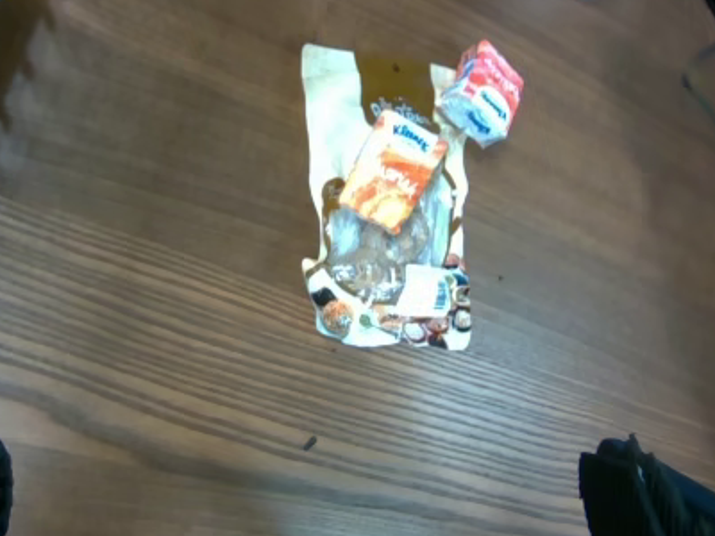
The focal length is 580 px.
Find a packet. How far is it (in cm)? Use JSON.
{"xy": [388, 281], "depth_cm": 43.4}
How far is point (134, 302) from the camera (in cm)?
40.0
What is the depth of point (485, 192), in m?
0.494
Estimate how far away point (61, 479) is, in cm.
38.6
